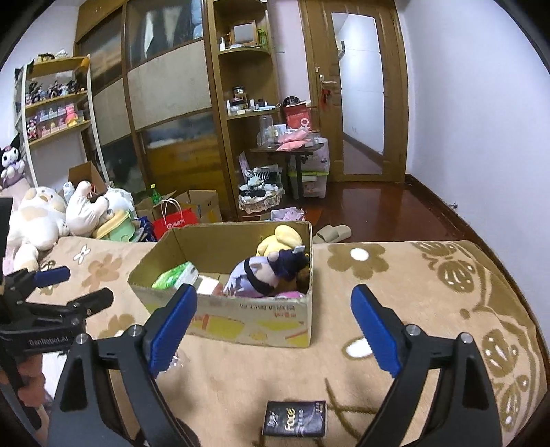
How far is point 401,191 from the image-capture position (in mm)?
1698

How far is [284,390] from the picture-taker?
0.201 meters

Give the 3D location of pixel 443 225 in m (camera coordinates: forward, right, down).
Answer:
(1.200, 1.258, -0.026)

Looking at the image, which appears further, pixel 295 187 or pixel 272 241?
pixel 295 187

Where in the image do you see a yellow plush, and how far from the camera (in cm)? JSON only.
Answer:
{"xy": [280, 237], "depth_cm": 29.9}

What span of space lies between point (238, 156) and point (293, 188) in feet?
1.584

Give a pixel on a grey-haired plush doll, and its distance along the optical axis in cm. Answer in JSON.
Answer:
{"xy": [261, 275], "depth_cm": 24.7}

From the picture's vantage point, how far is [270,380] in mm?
216

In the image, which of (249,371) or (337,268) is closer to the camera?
(249,371)

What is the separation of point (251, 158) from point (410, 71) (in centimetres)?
169.4

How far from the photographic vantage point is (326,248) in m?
0.416

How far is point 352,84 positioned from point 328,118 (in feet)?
1.385

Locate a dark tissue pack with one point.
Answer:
(295,418)

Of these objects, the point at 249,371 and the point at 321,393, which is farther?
the point at 249,371

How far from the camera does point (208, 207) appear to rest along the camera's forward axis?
1204 mm

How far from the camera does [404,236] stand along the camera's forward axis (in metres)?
1.170

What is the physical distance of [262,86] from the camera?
4.016 ft

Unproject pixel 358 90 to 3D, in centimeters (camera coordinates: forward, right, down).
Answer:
(146.1, 73.4, -120.7)

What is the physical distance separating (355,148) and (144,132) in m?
1.798

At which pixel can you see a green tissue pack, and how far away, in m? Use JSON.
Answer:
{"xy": [170, 276], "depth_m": 0.269}

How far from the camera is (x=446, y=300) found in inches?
9.69

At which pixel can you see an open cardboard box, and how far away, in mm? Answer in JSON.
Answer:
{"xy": [240, 316], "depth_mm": 222}
